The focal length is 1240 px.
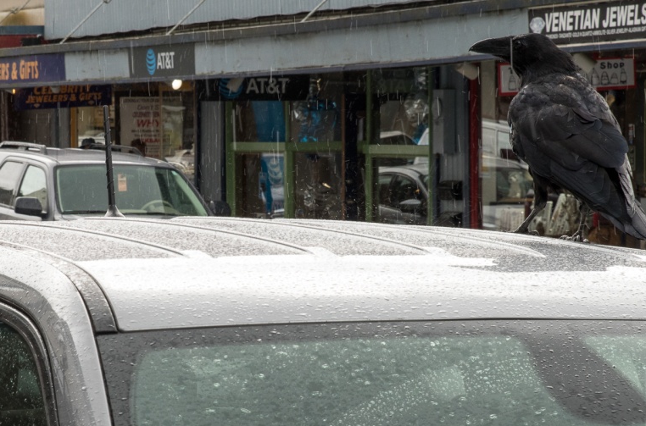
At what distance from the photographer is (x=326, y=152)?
15.6 metres

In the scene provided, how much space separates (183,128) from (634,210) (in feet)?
45.1

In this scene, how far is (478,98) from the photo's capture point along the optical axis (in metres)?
13.4

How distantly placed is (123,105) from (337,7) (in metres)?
5.29

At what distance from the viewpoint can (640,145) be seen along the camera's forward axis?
1156cm

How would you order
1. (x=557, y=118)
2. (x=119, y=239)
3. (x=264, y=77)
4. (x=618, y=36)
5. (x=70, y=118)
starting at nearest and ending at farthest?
(x=119, y=239), (x=557, y=118), (x=618, y=36), (x=264, y=77), (x=70, y=118)

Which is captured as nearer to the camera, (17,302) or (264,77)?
(17,302)

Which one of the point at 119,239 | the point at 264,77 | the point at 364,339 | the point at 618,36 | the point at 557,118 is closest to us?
the point at 364,339

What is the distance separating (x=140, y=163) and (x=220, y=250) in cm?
898

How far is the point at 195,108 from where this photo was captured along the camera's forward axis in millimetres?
17642

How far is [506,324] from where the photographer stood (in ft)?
5.99

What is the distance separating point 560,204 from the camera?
12040 millimetres

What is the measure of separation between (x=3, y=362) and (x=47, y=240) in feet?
1.52

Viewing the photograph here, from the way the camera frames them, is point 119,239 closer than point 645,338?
No

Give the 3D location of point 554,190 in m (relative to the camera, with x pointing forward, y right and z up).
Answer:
(5.64, 1.05, 0.10)

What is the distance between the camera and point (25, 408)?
71.2 inches

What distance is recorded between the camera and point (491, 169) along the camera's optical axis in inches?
523

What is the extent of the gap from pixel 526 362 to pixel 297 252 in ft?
1.46

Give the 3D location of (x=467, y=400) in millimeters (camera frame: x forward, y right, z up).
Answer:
(1817, 212, -274)

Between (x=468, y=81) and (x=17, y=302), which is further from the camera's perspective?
(x=468, y=81)

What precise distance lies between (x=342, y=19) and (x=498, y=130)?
2091 mm

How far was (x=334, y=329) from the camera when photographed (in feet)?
5.77

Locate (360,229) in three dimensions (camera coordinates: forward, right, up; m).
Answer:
(2.70, 0.08, -0.04)
